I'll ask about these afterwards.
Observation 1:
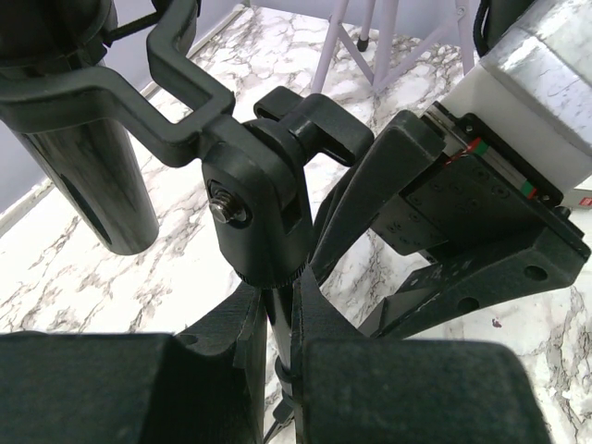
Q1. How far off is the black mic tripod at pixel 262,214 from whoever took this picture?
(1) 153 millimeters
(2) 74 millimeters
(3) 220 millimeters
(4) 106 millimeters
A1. 2

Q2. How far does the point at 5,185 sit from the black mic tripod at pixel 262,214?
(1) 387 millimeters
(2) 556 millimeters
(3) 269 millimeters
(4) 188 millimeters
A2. 2

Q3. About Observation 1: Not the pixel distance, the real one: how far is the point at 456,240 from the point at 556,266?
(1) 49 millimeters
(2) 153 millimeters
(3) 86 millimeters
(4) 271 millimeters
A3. 1

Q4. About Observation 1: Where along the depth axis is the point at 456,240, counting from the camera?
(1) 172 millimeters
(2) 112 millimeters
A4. 1

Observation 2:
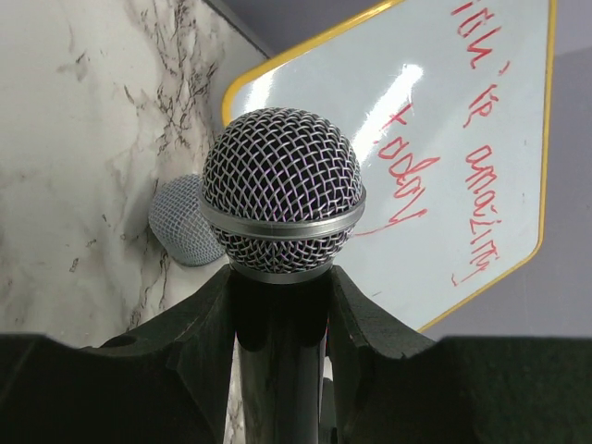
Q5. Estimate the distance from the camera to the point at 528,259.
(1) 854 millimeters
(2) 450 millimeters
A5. 2

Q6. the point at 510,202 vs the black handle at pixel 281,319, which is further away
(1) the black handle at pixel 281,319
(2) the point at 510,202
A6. 2

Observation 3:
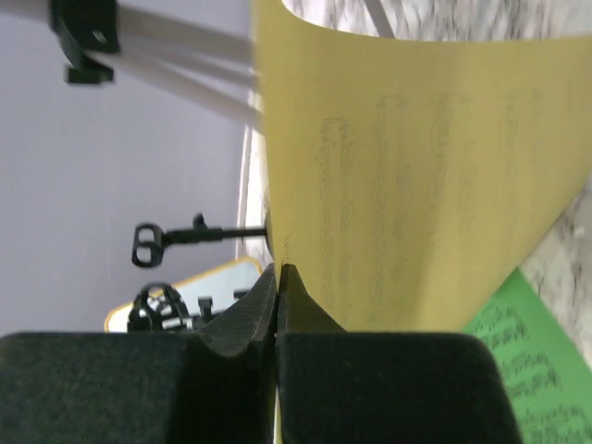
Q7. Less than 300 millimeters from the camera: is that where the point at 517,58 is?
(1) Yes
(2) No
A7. 1

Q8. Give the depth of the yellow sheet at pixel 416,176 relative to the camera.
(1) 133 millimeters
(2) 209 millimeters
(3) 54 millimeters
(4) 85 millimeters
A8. 2

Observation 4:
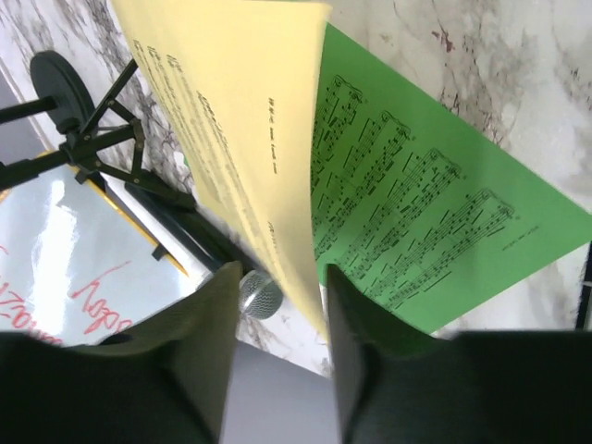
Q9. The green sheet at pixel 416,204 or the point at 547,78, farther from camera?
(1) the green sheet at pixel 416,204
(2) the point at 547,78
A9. 1

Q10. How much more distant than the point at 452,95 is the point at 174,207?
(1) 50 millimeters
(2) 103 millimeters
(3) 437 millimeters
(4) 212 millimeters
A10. 4

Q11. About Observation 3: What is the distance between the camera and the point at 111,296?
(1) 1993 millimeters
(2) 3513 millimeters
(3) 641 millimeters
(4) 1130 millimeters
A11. 3

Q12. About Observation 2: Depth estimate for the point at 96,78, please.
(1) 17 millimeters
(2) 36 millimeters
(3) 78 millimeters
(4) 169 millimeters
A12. 4

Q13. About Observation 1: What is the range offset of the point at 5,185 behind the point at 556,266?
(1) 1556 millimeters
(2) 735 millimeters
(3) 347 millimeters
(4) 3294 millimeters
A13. 3

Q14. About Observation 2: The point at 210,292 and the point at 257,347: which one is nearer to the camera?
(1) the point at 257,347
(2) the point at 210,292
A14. 2

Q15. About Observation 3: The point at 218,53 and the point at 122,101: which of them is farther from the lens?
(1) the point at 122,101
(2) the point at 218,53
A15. 1

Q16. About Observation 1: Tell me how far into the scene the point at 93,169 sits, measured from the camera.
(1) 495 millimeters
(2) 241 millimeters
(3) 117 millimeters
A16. 3

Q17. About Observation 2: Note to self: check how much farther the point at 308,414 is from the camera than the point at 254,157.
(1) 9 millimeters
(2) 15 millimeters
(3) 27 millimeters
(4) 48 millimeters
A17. 4

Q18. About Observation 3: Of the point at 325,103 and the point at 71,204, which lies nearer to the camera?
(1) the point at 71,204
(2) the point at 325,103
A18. 2

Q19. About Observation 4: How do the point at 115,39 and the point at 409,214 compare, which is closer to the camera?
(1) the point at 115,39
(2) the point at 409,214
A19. 2

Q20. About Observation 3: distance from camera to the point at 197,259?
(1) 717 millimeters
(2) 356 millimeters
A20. 1

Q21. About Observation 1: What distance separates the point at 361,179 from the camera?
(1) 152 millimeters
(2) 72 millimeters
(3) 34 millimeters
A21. 1

